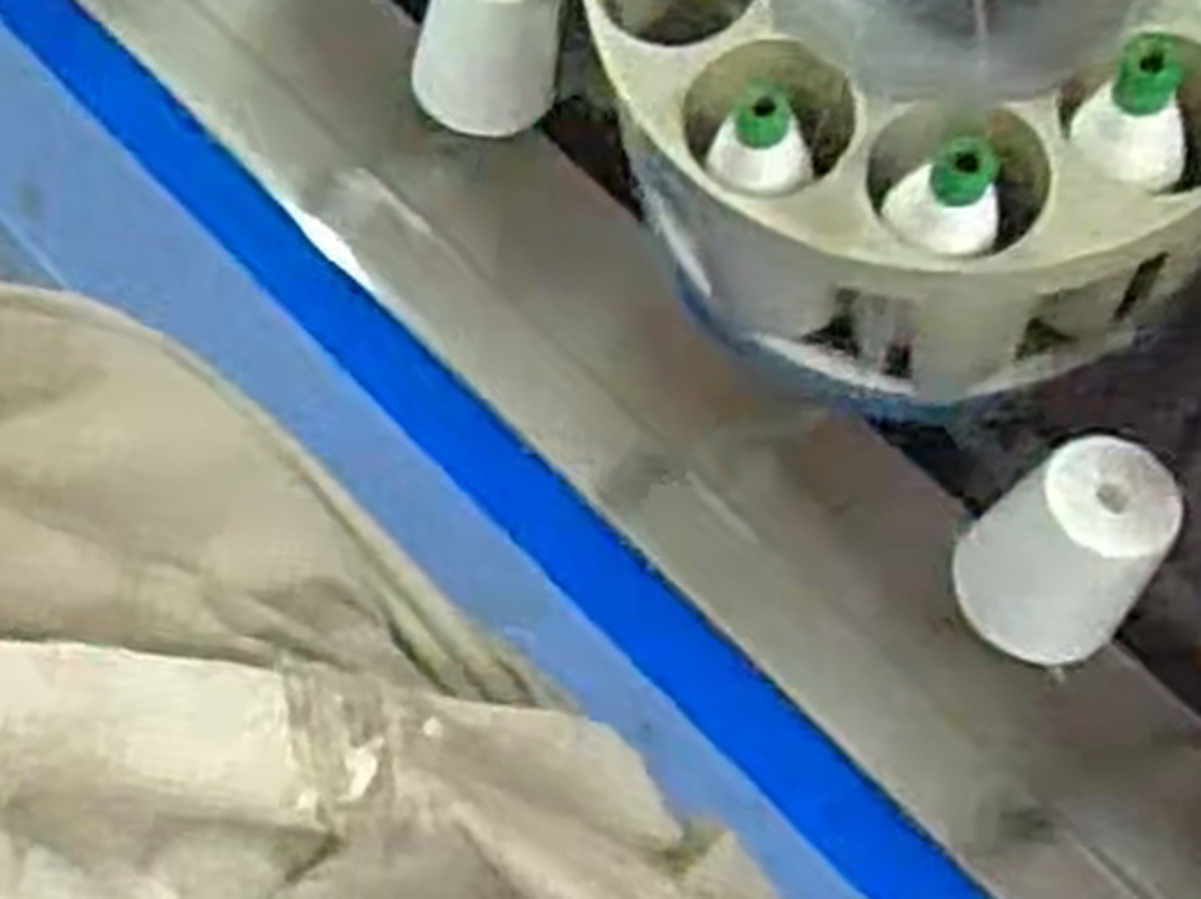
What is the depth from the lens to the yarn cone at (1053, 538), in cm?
63.9
